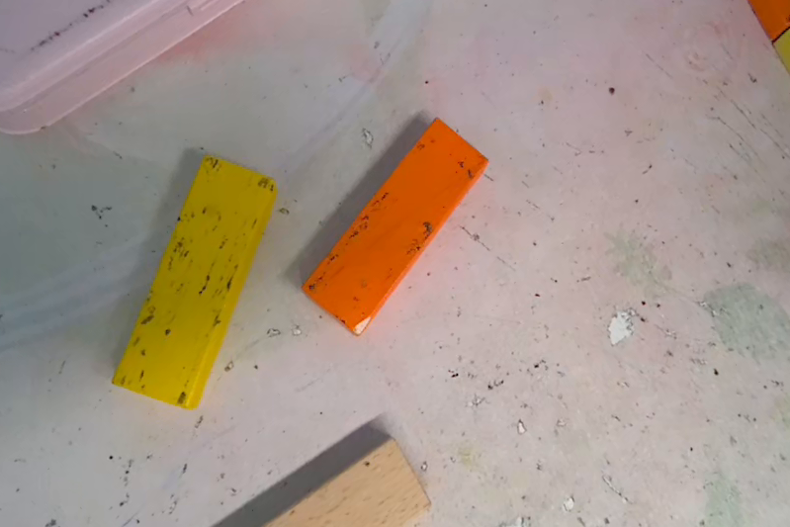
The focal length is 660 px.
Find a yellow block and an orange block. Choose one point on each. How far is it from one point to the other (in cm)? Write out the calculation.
Yellow block: pixel (195, 292), depth ≈ 25.3 cm
Orange block: pixel (393, 230), depth ≈ 26.9 cm
Difference across the image ≈ 7.6 cm
Depth difference = 26.9 - 25.3 = 1.6 cm
Straight-line distance = √(difference across the image² + depth difference²) = √(7.6² + 1.6²) = 7.8 cm
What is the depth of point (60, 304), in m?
0.257
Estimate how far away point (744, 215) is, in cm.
31.1
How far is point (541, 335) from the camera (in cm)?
28.5
